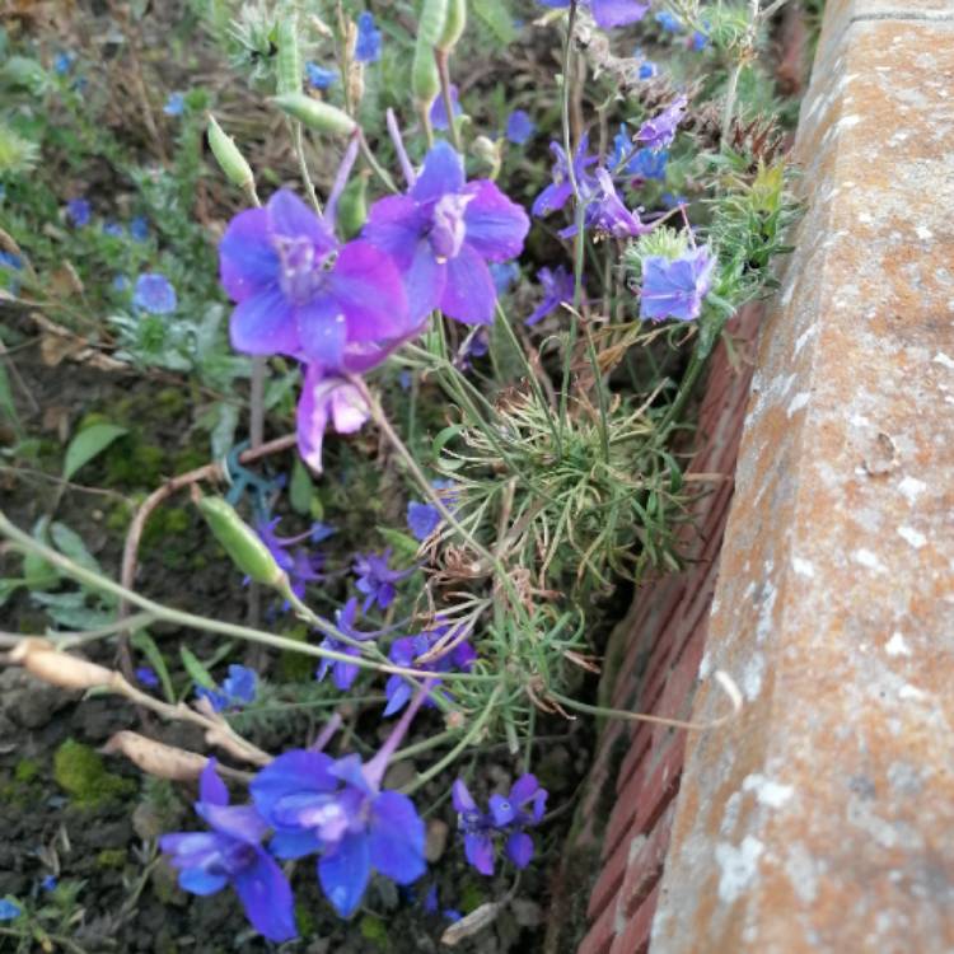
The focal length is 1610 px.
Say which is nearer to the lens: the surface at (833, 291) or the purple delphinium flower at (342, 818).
the purple delphinium flower at (342, 818)

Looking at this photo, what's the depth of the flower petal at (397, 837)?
approx. 0.239 m

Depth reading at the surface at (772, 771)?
approx. 0.223 m

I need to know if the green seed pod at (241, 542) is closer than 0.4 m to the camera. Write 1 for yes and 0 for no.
1

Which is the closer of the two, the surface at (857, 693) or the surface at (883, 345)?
the surface at (857, 693)

